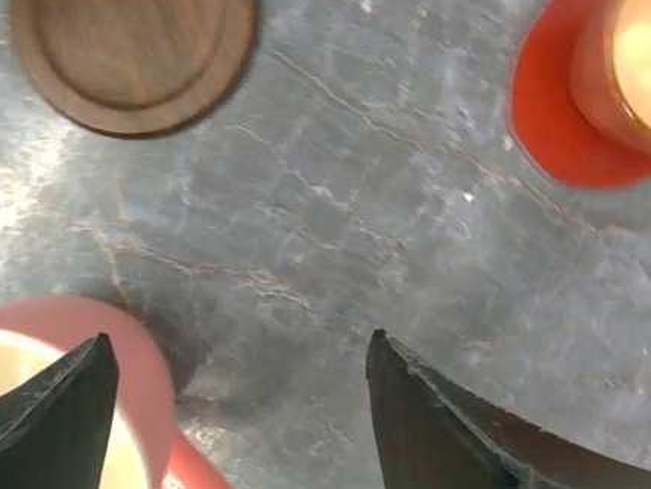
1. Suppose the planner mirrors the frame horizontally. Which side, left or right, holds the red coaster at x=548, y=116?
left
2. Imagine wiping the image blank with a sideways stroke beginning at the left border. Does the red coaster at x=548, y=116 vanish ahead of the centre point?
no
